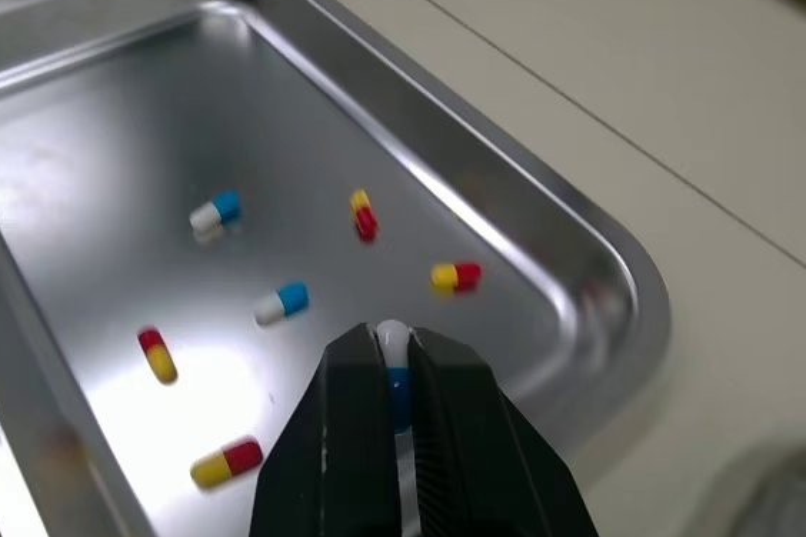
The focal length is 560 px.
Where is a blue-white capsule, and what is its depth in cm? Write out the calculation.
Position in the image: (280, 304)
Edges: (255, 314), (306, 292)
Apparent size = √((306 - 255)² + (314 - 292)²) = 56 px
Real size ≈ 2.1 cm
Distance from the camera = focal length · real size / apparent size = 560 · 2.1 / 56 = 21.0 cm
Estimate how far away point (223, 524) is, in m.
0.168
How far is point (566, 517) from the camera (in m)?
0.061
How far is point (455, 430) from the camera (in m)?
0.069
